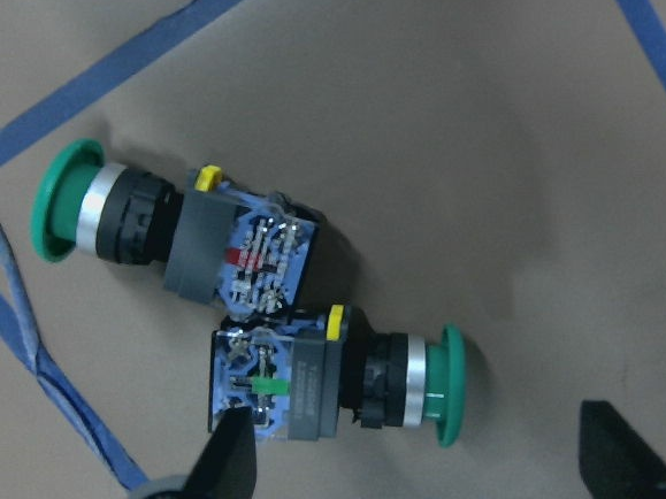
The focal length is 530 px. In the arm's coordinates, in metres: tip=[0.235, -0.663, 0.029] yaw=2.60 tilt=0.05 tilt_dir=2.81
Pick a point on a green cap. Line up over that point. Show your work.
Green cap: pixel (64, 183)
Going straight down, the gripper lands at: (411, 411)
Offset right in the picture ≈ -0.096 m
Offset up in the picture ≈ 0.073 m
Picture right, in the arm's axes = (cos(yaw), sin(yaw)) = (cos(2.60), sin(2.60)) = (-0.857, 0.516)
Picture up, in the arm's axes = (-sin(yaw), cos(yaw)) = (-0.516, -0.857)
Move = offset right × picture right + offset up × picture up = -0.096 × (-0.857, 0.516) + 0.073 × (-0.516, -0.857) = (0.045, -0.112) m
Goal = tip + move = (0.235, -0.663) + (0.045, -0.112) = (0.280, -0.775) m
Length of the move = √(0.045² + (-0.112)²) = 0.121 m
Already lined up (within 0.02 m)? 0.121 ≥ 0.02, so no
